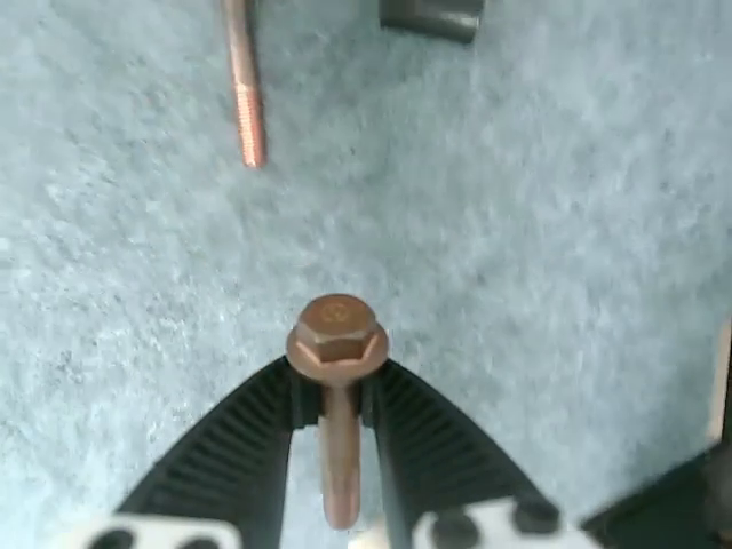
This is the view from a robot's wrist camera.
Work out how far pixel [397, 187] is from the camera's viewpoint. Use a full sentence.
The camera sees pixel [397, 187] at a depth of 21.3 cm.
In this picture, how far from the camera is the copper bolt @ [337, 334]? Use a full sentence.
The copper bolt @ [337, 334] sits 11.4 cm from the camera.
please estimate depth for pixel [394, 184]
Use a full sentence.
The scene depth at pixel [394, 184] is 21.3 cm.
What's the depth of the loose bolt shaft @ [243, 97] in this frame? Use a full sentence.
The camera sees the loose bolt shaft @ [243, 97] at a depth of 19.6 cm.
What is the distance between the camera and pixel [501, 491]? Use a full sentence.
As far as I can tell, pixel [501, 491] is 8.3 cm from the camera.
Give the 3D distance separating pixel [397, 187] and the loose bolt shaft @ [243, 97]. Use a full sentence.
A string stretched from pixel [397, 187] to the loose bolt shaft @ [243, 97] would measure 6.9 cm.
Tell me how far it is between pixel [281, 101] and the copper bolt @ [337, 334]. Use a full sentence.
The distance of pixel [281, 101] from the copper bolt @ [337, 334] is about 12.6 cm.
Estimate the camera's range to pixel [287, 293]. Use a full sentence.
The estimated depth of pixel [287, 293] from the camera is 22.6 cm.
